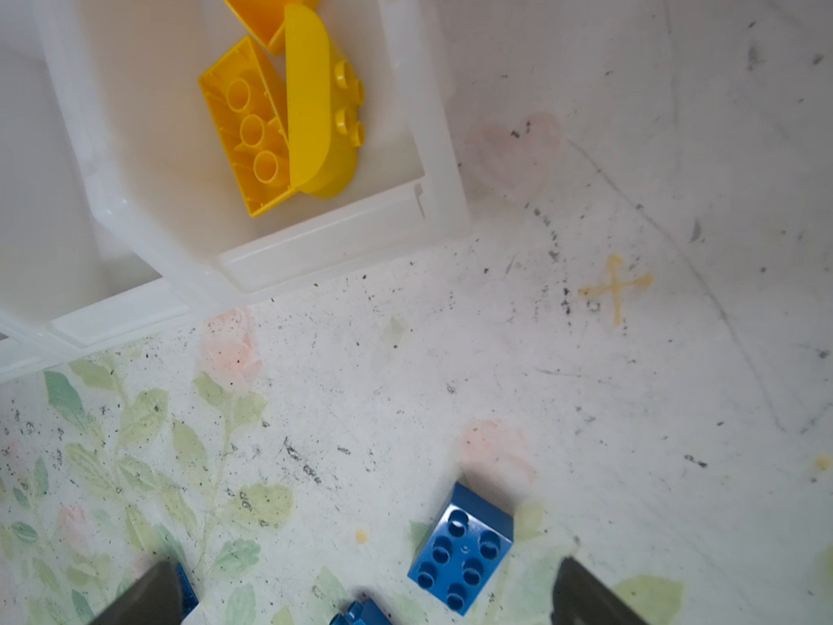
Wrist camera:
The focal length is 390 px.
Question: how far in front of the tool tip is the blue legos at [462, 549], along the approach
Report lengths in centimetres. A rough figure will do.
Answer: 6

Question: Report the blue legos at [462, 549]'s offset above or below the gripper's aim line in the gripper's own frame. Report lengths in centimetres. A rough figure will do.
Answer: down 7

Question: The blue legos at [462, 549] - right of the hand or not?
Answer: Yes.

